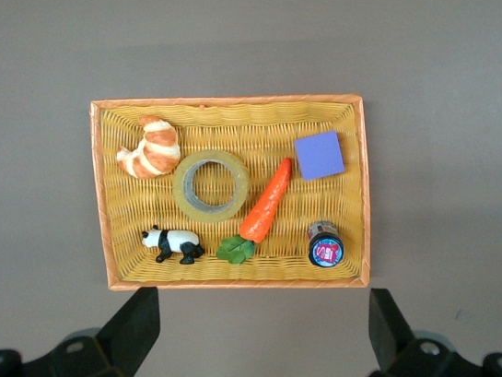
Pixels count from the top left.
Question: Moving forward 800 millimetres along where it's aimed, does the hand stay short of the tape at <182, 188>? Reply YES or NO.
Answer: NO

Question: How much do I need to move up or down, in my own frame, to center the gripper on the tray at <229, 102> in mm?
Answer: up 134

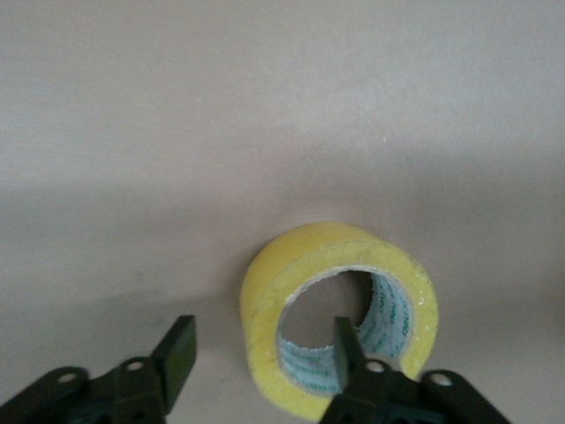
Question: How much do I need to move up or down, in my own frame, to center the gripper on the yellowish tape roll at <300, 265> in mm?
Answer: up 38

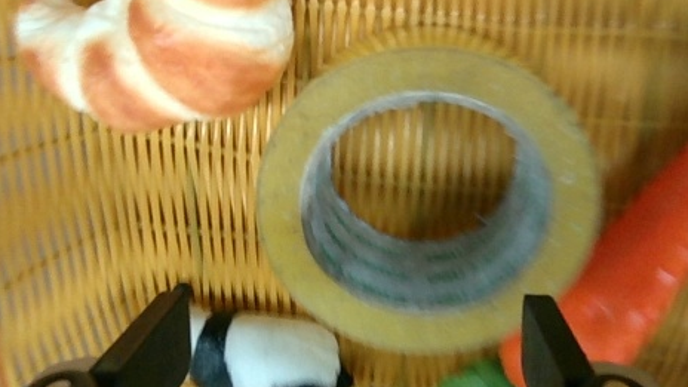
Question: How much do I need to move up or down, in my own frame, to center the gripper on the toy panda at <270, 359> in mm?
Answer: down 46

